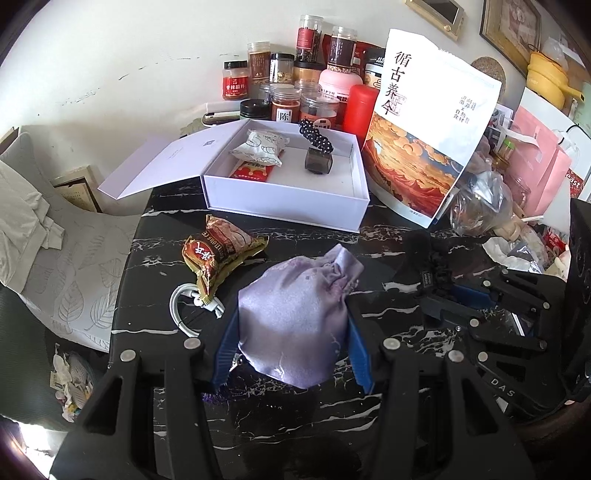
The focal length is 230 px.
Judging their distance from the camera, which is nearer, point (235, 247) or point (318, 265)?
point (318, 265)

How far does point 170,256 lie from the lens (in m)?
0.262

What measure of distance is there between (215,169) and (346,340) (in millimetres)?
298

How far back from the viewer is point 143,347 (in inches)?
7.21

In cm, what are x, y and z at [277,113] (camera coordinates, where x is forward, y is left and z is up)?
(43.4, 3.0, 26.6)

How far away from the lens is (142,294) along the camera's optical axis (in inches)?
8.76

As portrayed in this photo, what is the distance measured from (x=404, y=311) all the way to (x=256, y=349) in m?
0.221

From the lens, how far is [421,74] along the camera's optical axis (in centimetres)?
22.5

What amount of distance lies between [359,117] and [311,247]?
12.32 inches

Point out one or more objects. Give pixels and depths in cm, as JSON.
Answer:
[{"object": "open white box", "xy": [288, 202], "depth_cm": 29.7}, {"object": "tall printed bag", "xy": [431, 126], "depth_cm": 25.0}, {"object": "snack packet", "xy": [218, 254], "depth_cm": 22.4}, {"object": "lilac satin pouch", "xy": [296, 313], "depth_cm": 9.0}, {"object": "black marble table", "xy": [345, 414], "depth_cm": 16.4}]

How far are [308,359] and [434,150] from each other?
1.049 ft

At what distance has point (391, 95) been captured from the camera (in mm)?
281

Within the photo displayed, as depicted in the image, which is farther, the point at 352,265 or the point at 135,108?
the point at 135,108

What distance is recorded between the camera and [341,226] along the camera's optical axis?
12.34 inches

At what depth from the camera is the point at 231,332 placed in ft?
0.284

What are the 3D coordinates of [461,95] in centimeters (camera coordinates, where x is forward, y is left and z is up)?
(19.4, -22.7, 19.1)

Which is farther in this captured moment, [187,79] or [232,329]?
[187,79]

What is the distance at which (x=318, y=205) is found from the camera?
292 mm
